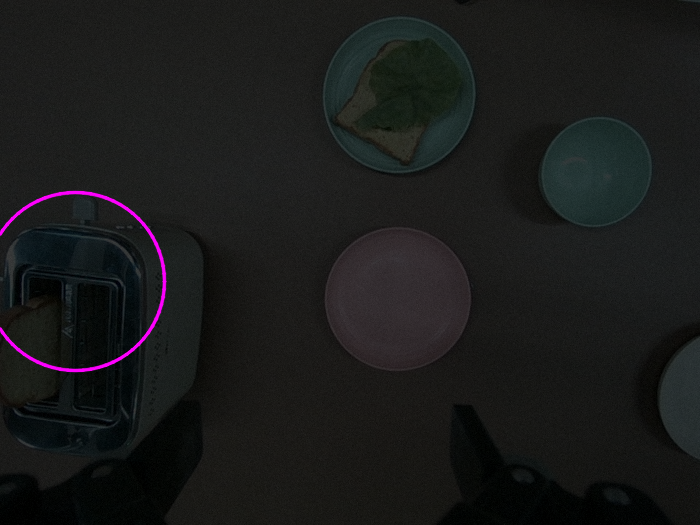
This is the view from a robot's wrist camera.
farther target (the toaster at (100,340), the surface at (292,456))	the surface at (292,456)
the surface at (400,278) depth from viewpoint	60.0 cm
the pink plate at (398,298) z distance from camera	60.3 cm
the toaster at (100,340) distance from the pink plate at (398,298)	37.1 cm
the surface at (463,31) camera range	56.4 cm
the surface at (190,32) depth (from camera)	57.9 cm
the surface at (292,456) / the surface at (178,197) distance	41.7 cm
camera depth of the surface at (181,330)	53.8 cm
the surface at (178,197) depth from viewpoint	60.2 cm
